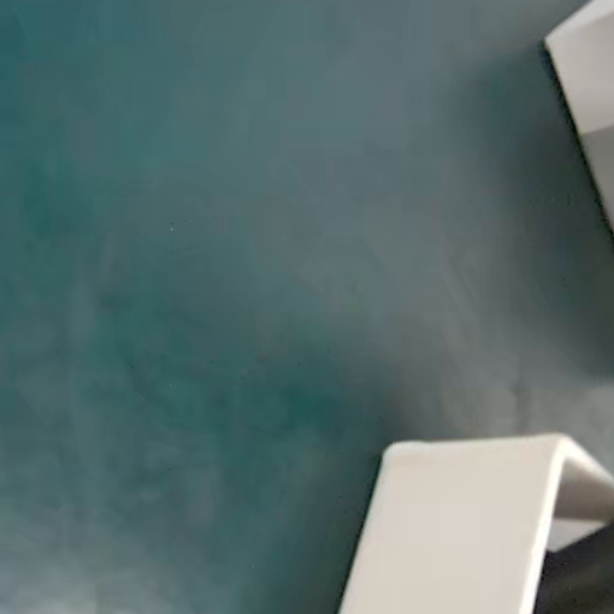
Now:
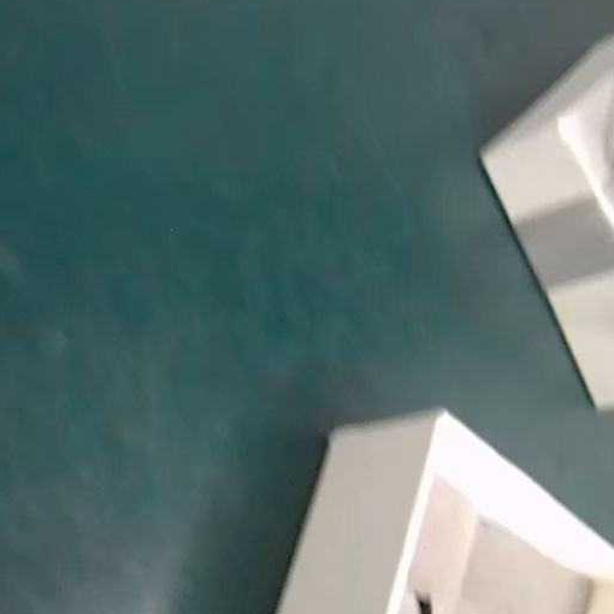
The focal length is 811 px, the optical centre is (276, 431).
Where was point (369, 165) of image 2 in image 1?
[407, 32]
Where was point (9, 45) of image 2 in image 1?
out of view
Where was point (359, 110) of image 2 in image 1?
out of view
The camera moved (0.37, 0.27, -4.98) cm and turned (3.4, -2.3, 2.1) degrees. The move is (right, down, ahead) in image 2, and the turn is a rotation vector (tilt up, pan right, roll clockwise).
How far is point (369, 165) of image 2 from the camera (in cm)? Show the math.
Same point in image 1: (407, 32)
Lens distortion: small, but non-square pixels can throw off triangulation
Depth by eye: about 18.4 cm
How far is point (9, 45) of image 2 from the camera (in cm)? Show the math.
Same point in image 1: out of view, so can't triangulate
Depth by eye: about 13.6 cm
